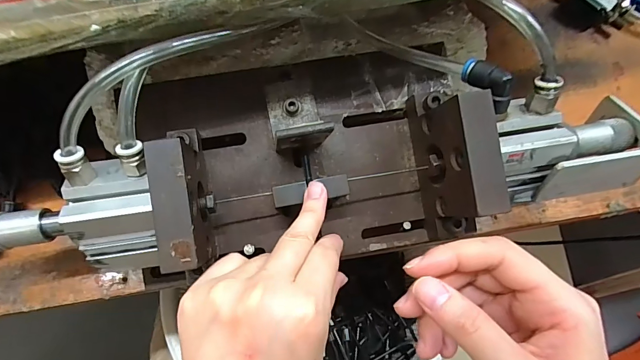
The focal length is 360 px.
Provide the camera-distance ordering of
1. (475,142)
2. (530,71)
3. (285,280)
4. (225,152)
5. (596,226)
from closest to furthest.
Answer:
(285,280)
(475,142)
(225,152)
(530,71)
(596,226)

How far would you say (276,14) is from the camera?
0.21 m

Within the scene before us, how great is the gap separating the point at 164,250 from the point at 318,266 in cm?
8.1

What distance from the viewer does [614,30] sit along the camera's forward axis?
38.7 cm

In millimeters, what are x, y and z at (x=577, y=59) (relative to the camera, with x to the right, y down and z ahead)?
(244, -114, 372)

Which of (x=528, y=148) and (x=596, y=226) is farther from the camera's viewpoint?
(x=596, y=226)

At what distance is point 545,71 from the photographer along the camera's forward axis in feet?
0.73

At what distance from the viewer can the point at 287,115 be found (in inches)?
10.28

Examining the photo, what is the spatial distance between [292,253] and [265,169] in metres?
0.10

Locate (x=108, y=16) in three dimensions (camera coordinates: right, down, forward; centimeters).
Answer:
(-10.7, -8.2, 17.6)

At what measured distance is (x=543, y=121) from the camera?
23.0cm

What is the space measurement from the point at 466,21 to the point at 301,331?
0.918 feet

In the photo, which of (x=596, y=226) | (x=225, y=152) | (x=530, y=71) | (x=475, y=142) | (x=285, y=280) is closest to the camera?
(x=285, y=280)

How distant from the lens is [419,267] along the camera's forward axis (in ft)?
0.60

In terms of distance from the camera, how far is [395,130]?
0.28 meters

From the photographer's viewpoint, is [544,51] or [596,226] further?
[596,226]

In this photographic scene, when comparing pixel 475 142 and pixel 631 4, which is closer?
pixel 475 142

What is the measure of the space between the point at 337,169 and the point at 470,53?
152mm

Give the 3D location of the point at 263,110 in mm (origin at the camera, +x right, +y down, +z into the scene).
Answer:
(-43, -51, 263)

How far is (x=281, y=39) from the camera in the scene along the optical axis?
0.28 metres

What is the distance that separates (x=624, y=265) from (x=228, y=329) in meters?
1.45

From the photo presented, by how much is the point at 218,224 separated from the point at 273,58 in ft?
0.45

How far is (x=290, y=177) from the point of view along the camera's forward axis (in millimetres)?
263
